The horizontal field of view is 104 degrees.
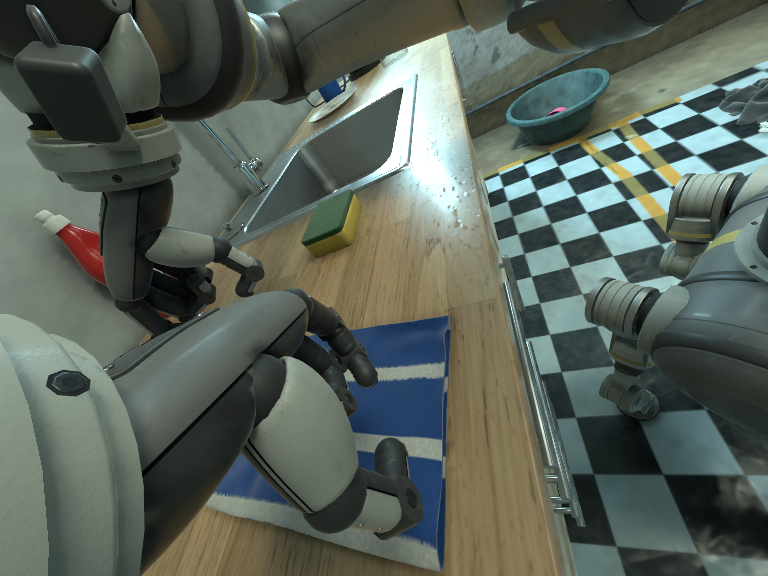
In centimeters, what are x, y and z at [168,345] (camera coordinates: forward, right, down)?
(6.4, -4.6, 1.2)

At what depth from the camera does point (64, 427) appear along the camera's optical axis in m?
0.033

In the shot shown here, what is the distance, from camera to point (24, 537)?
0.025 metres

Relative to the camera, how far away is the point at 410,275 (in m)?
0.294

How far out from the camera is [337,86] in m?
1.104

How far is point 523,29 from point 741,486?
41.91 inches

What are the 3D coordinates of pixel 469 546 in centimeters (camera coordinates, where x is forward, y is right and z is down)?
(14.5, 4.2, 12.6)

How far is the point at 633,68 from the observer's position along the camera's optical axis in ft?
6.327

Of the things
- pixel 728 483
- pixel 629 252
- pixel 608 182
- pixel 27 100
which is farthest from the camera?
pixel 608 182

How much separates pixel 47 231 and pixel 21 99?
442 mm

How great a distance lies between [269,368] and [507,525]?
0.147 metres

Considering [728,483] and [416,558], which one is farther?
[728,483]

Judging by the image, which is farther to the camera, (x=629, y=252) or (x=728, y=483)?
(x=629, y=252)

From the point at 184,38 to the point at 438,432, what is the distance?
0.293 m

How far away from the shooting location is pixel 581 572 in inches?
28.26

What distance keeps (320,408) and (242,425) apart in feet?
0.063

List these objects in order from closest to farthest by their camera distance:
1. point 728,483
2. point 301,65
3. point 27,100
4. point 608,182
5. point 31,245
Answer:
1. point 27,100
2. point 301,65
3. point 31,245
4. point 728,483
5. point 608,182

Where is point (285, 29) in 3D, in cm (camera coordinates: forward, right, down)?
(34.8, -11.5, -30.1)

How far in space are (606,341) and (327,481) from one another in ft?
3.974

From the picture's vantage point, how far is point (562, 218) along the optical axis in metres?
1.433

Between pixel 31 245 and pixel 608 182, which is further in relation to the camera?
pixel 608 182

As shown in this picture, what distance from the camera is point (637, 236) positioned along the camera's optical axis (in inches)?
46.78

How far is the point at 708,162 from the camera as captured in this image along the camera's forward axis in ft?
4.072
